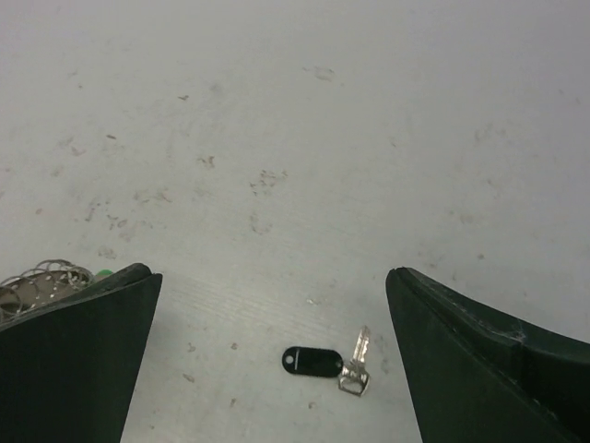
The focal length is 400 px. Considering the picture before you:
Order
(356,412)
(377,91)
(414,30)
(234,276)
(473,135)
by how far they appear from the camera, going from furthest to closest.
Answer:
(414,30)
(377,91)
(473,135)
(234,276)
(356,412)

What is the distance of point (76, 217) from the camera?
40.2 cm

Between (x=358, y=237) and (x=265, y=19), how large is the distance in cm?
30.7

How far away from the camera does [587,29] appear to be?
43.1 cm

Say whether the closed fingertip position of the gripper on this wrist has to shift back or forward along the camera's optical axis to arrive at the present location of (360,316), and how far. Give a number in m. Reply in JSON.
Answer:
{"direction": "forward", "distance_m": 0.184}

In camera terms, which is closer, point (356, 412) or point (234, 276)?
point (356, 412)

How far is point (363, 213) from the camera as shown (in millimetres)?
370

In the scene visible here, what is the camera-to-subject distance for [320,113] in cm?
42.2

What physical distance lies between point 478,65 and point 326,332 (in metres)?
0.320

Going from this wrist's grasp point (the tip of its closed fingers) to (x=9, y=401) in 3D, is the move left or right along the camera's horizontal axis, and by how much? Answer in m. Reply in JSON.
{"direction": "left", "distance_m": 0.040}

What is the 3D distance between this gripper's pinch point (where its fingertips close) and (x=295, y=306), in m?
0.200

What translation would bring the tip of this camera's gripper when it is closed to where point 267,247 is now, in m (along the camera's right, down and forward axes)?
(-0.016, 0.006, 0.218)

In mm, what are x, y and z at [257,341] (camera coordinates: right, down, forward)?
(-31, 100, 333)

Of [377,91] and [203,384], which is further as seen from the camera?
[377,91]

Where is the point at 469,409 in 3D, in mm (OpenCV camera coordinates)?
(38, 41, 87)

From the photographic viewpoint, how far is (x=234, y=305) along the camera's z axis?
34.7cm

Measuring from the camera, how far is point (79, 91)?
18.73 inches

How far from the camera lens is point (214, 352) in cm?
33.3

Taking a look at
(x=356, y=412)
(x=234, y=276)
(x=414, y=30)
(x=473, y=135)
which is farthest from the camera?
(x=414, y=30)

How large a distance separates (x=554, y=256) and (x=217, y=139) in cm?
33.0

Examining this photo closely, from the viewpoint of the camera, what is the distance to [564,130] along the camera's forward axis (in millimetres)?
384

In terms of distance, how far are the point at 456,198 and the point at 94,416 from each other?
341 mm

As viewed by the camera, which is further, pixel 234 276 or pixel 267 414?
pixel 234 276

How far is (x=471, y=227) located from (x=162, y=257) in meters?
0.281

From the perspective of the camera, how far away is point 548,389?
0.205 ft

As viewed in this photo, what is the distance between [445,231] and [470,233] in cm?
2.1

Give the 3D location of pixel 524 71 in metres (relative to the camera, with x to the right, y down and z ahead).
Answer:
(0.235, -0.154, 0.417)
